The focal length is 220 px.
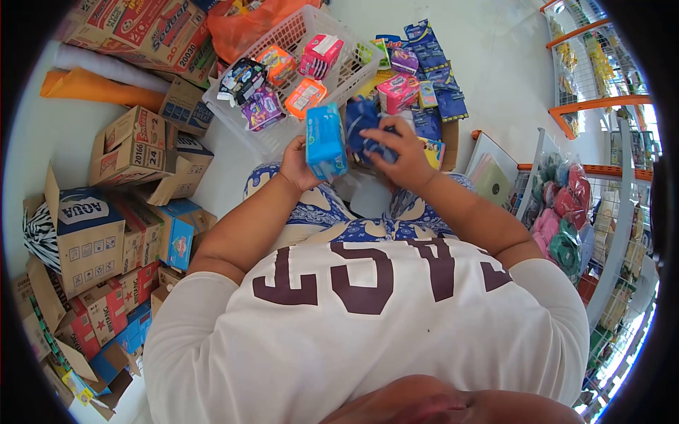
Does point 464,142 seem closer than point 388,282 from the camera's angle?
No

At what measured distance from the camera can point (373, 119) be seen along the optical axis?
32.0 centimetres

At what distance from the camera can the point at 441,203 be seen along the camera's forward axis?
13.19 inches

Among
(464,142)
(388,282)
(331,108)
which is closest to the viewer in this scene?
(388,282)

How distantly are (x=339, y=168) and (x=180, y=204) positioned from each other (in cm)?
95.6

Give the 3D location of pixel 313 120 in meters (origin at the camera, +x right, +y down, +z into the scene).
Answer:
(-0.042, -0.165, 0.374)

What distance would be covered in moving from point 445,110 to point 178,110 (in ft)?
3.476

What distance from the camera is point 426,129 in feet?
2.283

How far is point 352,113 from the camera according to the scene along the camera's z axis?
0.322 meters

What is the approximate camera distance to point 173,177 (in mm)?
695

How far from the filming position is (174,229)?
80.0cm

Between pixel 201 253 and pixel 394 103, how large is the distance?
0.657 metres

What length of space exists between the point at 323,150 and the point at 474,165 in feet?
2.905

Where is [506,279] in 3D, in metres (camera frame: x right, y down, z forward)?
(0.157, 0.064, 0.147)

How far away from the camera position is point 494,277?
0.151m

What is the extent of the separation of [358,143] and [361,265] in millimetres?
220

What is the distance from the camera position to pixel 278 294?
16.8cm

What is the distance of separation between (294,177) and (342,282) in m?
0.277

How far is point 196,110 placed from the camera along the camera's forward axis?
0.782m

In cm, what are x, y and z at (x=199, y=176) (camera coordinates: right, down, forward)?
(-70.5, -17.8, 94.9)

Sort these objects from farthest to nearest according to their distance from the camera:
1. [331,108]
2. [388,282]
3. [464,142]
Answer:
[464,142] > [331,108] > [388,282]

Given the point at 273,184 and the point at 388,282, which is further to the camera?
the point at 273,184
